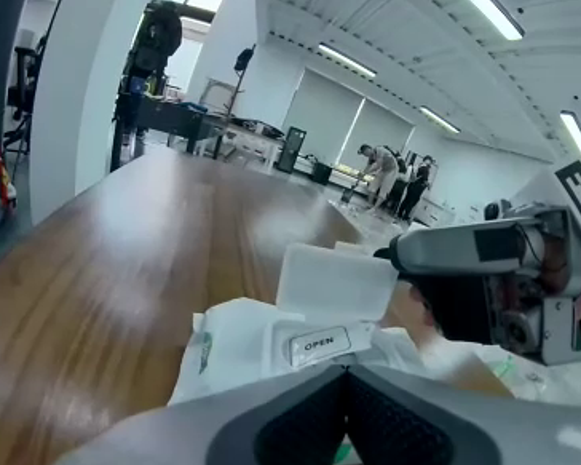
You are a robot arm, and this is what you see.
Has the lid got more than 0.07 meters of space between it and the camera? If something is missing from the image, reply N/A.
=> Yes
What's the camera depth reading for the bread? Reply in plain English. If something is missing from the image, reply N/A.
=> N/A
